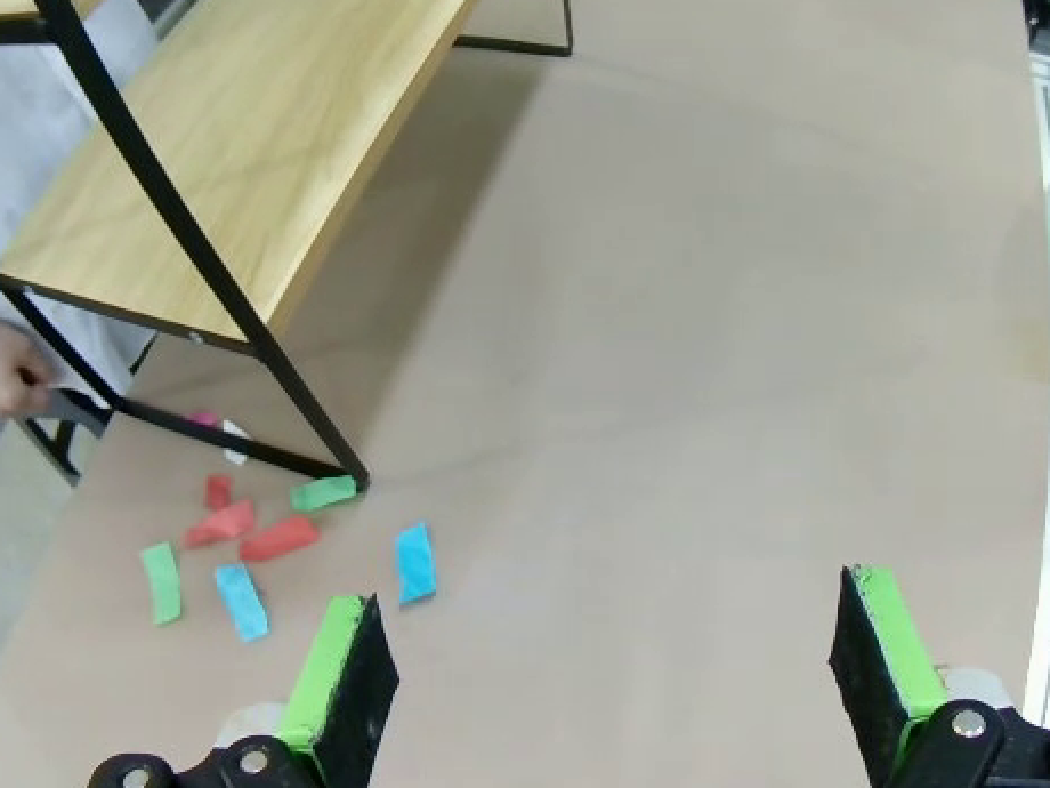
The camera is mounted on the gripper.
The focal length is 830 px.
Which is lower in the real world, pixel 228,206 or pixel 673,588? pixel 673,588
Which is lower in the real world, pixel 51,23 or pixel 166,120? pixel 166,120
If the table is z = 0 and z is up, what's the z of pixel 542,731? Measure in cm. approx. 0.0 centimeters
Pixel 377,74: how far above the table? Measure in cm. approx. 16.1 centimeters
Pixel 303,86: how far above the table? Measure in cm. approx. 16.1 centimeters
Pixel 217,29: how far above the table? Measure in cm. approx. 16.1 centimeters
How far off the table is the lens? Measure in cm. approx. 43.7 centimeters
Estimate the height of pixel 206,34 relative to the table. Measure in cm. approx. 16.2 centimeters
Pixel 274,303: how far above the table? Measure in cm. approx. 16.1 centimeters
